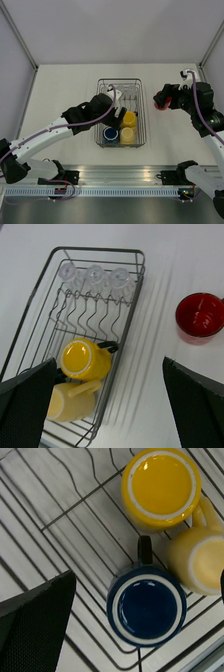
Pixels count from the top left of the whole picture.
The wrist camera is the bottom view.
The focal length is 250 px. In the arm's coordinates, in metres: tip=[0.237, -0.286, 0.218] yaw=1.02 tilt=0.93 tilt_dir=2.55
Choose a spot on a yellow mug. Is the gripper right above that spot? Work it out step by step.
Yellow mug: pixel (161, 487)
Spot straight below the gripper: (141, 567)
Gap right in the picture ≈ 0.020 m
Gap up in the picture ≈ 0.082 m
Picture right, in the arm's axes = (cos(yaw), sin(yaw)) = (cos(1.02), sin(1.02)) = (0.523, 0.852)
Picture up, in the arm's axes = (-sin(yaw), cos(yaw)) = (-0.852, 0.523)
Move = gap right × picture right + gap up × picture up = 0.020 × (0.523, 0.852) + 0.082 × (-0.852, 0.523) = (-0.059, 0.060) m
New position = tip + move = (0.237, -0.286) + (-0.059, 0.060) = (0.178, -0.226) m
Distance to move = √((-0.059)² + 0.060²) = 0.084 m
Lined up (within 0.02 m)? 0.084 ≥ 0.02, so no
